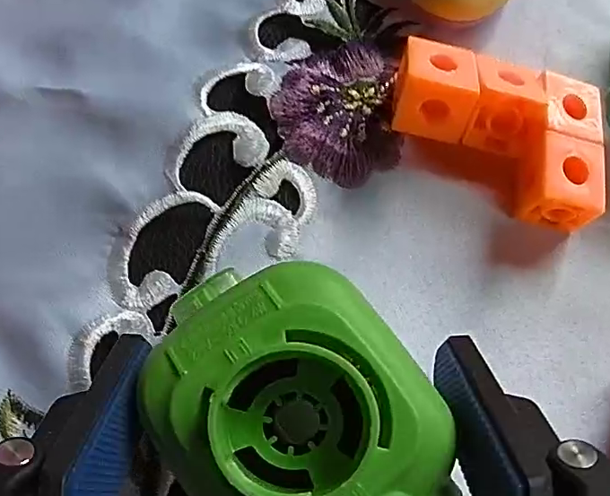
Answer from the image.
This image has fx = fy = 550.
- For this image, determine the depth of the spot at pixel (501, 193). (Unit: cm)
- Somewhere near 15.0 cm.
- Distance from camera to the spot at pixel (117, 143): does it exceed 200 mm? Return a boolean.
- False
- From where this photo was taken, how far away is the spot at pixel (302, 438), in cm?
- Roughly 9.3 cm.
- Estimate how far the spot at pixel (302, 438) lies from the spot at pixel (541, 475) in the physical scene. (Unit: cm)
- 4.1 cm
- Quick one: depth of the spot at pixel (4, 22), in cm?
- I'd say 16.4 cm.
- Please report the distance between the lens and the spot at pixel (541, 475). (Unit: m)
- Depth: 0.073 m.
